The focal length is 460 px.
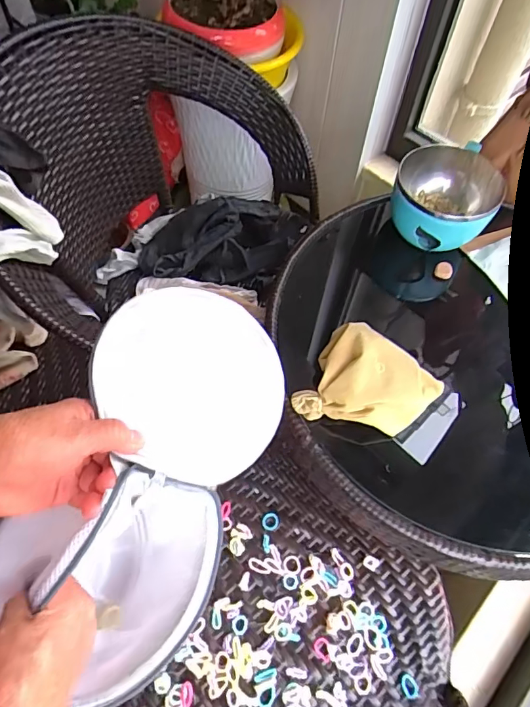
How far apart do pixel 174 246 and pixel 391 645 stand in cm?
72.8

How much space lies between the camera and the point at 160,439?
36.8 centimetres

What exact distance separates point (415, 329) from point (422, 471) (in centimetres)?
48.1

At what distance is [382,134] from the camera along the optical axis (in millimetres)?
1184

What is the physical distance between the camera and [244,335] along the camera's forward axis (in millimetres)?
428

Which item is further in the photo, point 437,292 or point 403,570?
point 437,292

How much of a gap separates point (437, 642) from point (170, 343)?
52.1cm

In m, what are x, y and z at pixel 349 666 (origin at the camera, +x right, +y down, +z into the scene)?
(0.105, 0.388, 0.576)

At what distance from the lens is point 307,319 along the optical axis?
5.183ft

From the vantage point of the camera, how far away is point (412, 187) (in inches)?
28.56

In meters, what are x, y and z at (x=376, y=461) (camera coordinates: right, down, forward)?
(0.367, 0.354, 1.524)

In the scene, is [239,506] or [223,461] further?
[239,506]

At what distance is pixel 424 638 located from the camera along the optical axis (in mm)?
594

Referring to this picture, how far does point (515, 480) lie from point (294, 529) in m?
0.97

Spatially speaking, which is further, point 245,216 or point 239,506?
point 245,216

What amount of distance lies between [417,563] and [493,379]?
83.0 cm

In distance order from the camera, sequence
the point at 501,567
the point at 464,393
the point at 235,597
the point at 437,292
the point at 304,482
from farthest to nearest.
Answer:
the point at 464,393 > the point at 437,292 > the point at 304,482 > the point at 235,597 > the point at 501,567

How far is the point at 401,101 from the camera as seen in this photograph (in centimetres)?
112.5

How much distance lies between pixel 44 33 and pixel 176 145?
55.5cm

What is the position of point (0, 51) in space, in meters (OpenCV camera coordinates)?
(-0.348, -0.399, 0.613)

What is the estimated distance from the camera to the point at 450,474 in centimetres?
143.3

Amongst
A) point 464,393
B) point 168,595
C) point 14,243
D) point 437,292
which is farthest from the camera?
point 464,393

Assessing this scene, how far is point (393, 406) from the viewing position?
0.54m
